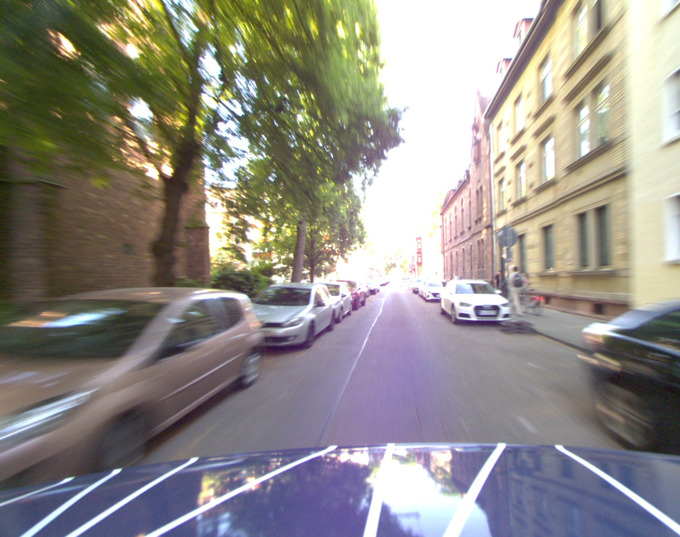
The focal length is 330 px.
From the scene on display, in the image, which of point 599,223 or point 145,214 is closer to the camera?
point 599,223

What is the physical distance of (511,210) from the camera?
16304 millimetres

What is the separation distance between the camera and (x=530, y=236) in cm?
1397

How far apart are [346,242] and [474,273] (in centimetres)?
1078

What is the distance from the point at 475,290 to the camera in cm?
1307

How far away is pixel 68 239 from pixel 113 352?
14737 millimetres

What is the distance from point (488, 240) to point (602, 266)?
11519mm

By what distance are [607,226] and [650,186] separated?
2.07 metres

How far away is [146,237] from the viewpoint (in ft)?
64.4

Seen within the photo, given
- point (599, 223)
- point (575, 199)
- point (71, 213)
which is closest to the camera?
point (599, 223)

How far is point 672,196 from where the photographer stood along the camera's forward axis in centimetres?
615

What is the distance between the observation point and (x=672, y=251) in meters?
6.12

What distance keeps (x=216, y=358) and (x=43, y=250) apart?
12566mm

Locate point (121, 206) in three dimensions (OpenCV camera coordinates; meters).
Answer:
(-10.36, -3.00, 18.14)

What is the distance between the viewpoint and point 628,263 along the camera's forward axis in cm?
752

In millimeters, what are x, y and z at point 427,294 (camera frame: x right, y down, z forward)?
(5735, 1615, 20086)

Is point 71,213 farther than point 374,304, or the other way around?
point 374,304

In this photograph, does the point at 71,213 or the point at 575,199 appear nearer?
the point at 575,199

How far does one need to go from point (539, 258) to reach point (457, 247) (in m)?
19.0

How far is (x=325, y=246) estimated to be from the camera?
32.8m

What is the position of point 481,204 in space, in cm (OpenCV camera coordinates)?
(1009, -447, 2181)

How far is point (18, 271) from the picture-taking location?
13.2m

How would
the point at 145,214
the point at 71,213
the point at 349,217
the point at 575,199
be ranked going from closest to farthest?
the point at 575,199 < the point at 71,213 < the point at 145,214 < the point at 349,217
